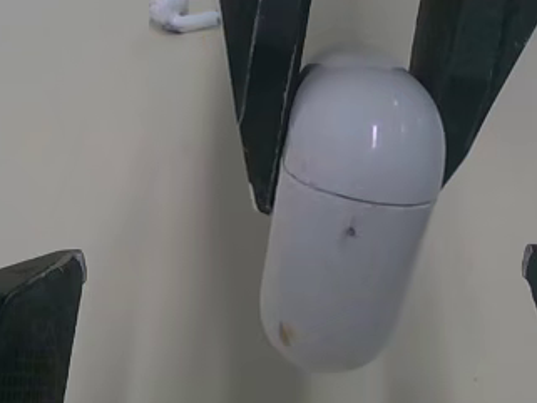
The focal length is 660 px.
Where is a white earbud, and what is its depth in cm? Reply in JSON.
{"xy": [168, 10], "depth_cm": 27.4}
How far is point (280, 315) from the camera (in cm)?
9.2
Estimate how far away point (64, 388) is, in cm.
9.0
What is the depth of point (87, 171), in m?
0.239
